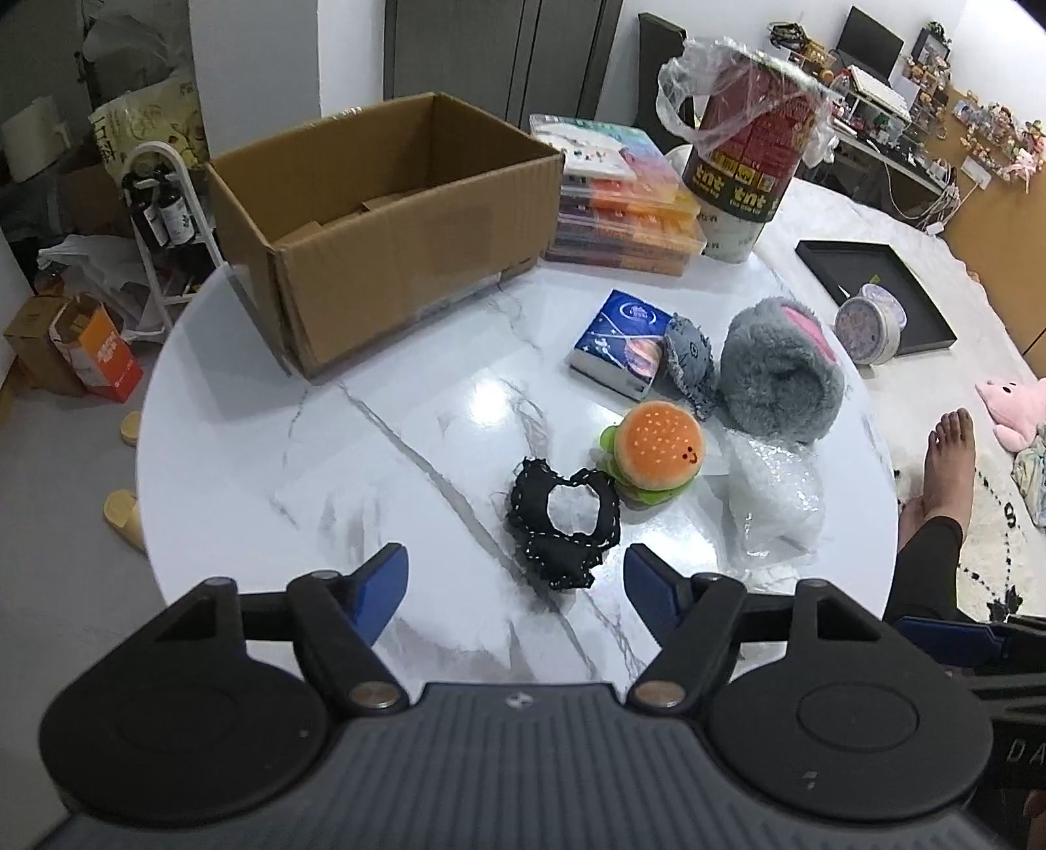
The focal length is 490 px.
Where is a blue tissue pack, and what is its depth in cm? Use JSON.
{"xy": [622, 344], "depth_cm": 29.9}
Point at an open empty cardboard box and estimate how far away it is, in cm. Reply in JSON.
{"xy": [386, 216], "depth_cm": 22.6}
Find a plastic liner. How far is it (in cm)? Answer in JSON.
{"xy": [752, 151], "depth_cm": 32.5}
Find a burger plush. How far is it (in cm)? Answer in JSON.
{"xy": [657, 452], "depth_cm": 24.5}
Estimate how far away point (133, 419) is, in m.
0.944
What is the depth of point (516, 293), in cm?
34.8
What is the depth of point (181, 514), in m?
0.219
